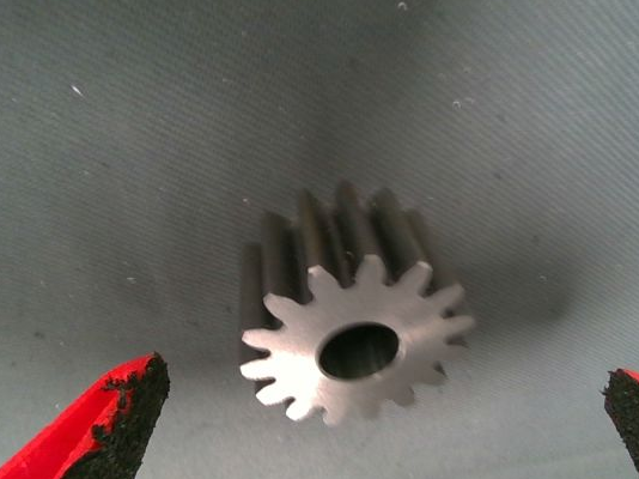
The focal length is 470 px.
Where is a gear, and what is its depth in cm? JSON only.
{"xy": [357, 325], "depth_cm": 8.0}
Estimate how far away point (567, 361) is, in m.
0.136
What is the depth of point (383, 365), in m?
0.086
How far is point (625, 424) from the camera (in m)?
0.092
